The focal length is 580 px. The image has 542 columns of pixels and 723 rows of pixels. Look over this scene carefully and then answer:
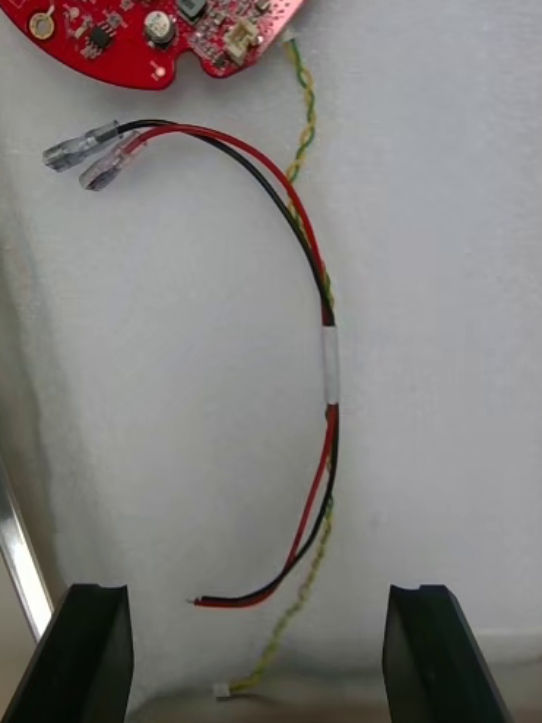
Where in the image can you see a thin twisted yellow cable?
[304,132]

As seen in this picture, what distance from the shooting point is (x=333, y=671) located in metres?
0.212

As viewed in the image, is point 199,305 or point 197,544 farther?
point 197,544

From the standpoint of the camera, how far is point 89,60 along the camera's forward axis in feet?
0.449

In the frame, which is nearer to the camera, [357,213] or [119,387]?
[357,213]

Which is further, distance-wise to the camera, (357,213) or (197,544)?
(197,544)

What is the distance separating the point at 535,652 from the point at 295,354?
133 millimetres

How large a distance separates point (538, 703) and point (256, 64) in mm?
214

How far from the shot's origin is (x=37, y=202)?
16.4 centimetres

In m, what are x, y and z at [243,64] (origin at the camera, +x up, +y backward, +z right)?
(0.073, -0.138, -0.007)

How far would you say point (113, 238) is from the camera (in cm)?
16.6

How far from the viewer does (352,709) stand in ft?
0.678

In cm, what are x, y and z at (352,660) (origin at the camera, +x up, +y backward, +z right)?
(-10.6, -21.1, 2.9)

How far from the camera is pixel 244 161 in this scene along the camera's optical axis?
154mm

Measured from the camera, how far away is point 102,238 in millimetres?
166

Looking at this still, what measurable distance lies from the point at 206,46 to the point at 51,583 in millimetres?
171

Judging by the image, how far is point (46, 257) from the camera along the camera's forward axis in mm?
170

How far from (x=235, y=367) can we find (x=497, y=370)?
0.077 meters
